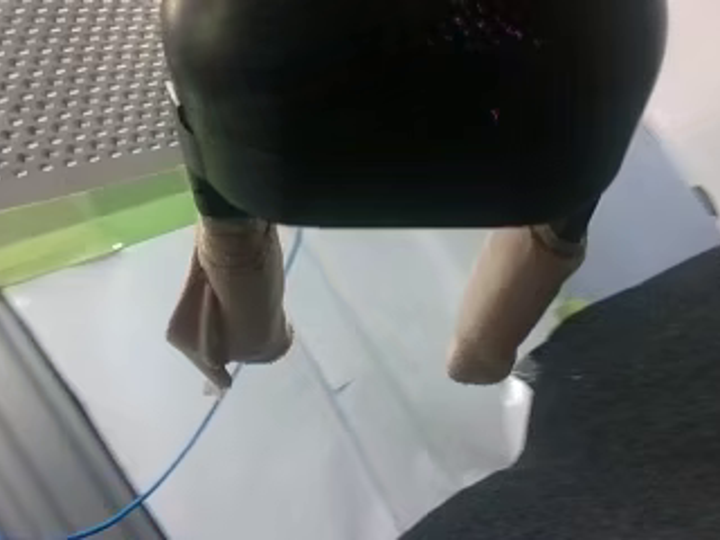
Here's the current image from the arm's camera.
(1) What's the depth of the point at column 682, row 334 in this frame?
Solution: From where the picture was taken, the point at column 682, row 334 is about 66.2 cm away.
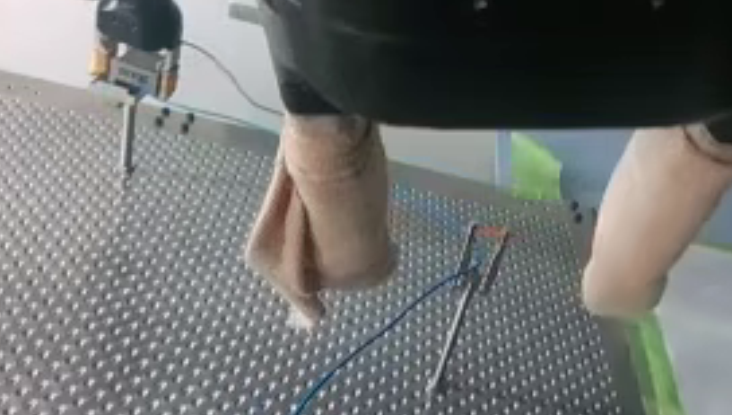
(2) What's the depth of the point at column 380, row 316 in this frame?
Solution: From where the picture was taken, the point at column 380, row 316 is about 77.6 cm away.
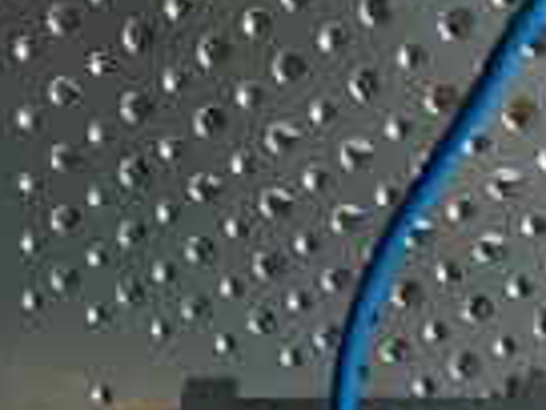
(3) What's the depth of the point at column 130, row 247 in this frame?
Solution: From where the picture was taken, the point at column 130, row 247 is about 34.9 cm away.
